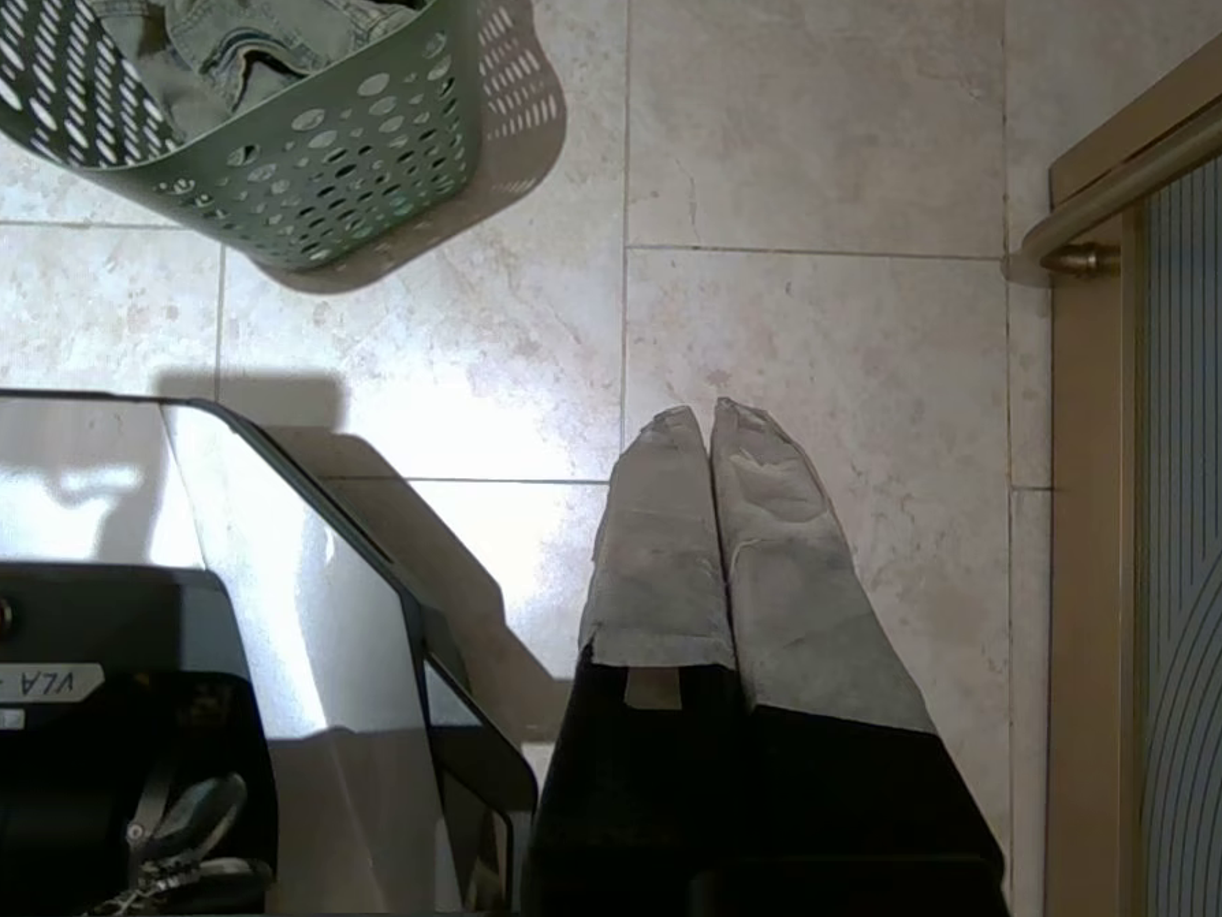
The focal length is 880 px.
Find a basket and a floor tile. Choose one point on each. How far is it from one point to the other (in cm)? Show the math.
Basket: at (347, 152), depth: about 52.3 cm
Floor tile: at (815, 79), depth: about 74.8 cm
Difference in the image plane: about 35.8 cm
Depth difference = 74.8 - 52.3 = 22.5 cm
Distance = sqrt(difference in the image plane^2 + depth difference^2) = sqrt(35.8^2 + 22.5^2) = 42.3 cm
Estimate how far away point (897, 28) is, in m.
0.753
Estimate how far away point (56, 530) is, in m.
0.465
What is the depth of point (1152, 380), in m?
0.621
